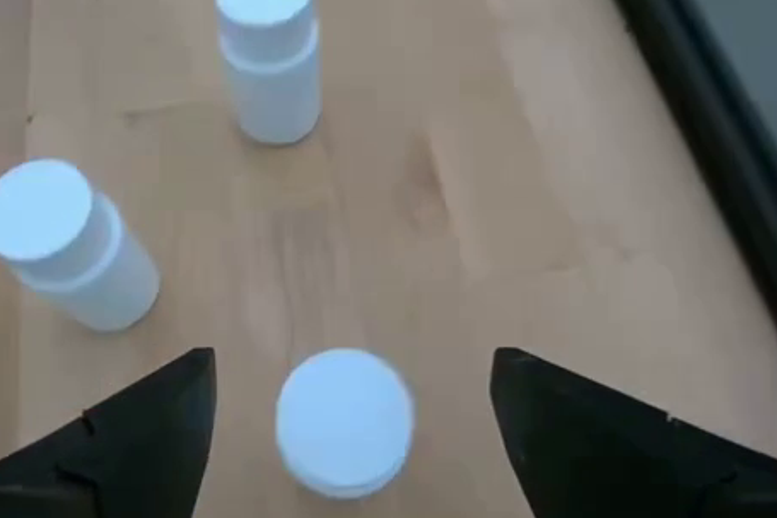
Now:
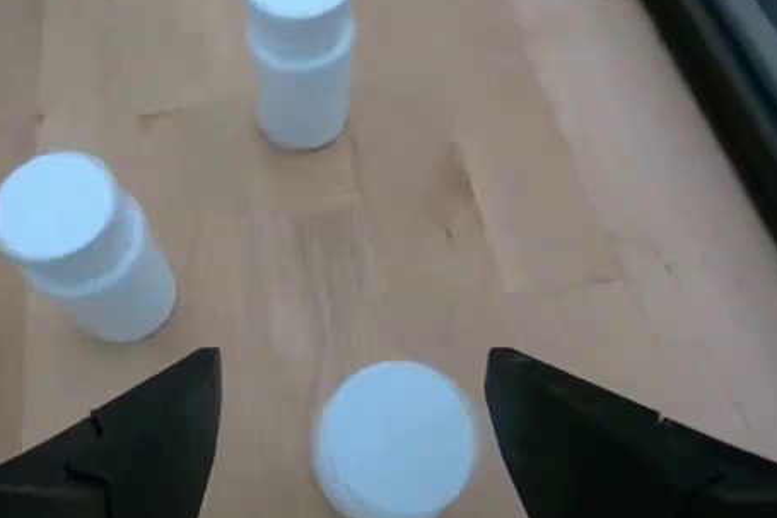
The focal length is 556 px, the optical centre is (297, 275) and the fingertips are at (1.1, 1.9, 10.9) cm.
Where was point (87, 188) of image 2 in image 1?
[66, 194]
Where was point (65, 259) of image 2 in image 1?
[51, 257]
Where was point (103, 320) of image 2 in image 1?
[89, 312]
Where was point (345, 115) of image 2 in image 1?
[318, 111]
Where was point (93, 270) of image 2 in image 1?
[75, 268]
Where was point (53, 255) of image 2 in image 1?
[39, 255]
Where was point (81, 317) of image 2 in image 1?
[68, 309]
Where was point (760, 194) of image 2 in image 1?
[717, 183]
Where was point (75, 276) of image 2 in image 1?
[61, 273]
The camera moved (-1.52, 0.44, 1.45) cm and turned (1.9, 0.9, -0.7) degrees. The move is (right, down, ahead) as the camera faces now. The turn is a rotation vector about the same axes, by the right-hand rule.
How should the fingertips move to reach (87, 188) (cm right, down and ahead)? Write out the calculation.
Same point in image 1: (66, 194)
Lens distortion: small
Corrected for the turn = (66, 194) rotated by (-1.9, -0.9, 0.7) degrees = (58, 209)
Shift in x = 58 - 87 = -29 px
Pixels from centre = 58 - 297 = -239 px
Depth = (focal length · move right - pixels from centre · move ahead) / shift = (556 · (-1.52) - (-239) · 1.45) / (-29) = (-845.12 - (-346.55)) / (-29) = -498.57 / (-29) = 17.2 cm
Right of the camera = (x - centre x) · depth / focal length = (87 - 297) · 17.2 / 556 = -6.5 cm
Down from the camera = (y - centre y) · depth / focal length = (188 - 275) · 17.2 / 556 = -2.7 cm
From the fingertips = (right, down, depth) - fingertips = (-6.5, -2.7, 17.2) - (1.1, 1.9, 10.9) = (-7.6, -4.6, 6.3) cm
Would closing now pinch that exact spot? no
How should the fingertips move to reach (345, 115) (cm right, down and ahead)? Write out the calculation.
Same point in image 1: (318, 111)
Lens distortion: small
Corrected for the turn = (318, 111) rotated by (-1.9, -0.9, 0.7) degrees = (311, 131)
Shift in x = 311 - 345 = -34 px
Pixels from centre = 311 - 297 = 14 px
Depth = (focal length · move right - pixels from centre · move ahead) / shift = (556 · (-1.52) - 14 · 1.45) / (-34) = (-845.12 - 20.3) / (-34) = -865.42 / (-34) = 25.5 cm
Right of the camera = (x - centre x) · depth / focal length = (345 - 297) · 25.5 / 556 = 2.2 cm
Down from the camera = (y - centre y) · depth / focal length = (115 - 275) · 25.5 / 556 = -7.3 cm
From the fingertips = (right, down, depth) - fingertips = (2.2, -7.3, 25.5) - (1.1, 1.9, 10.9) = (1.1, -9.2, 14.6) cm
Would closing now pinch that exact spot? no
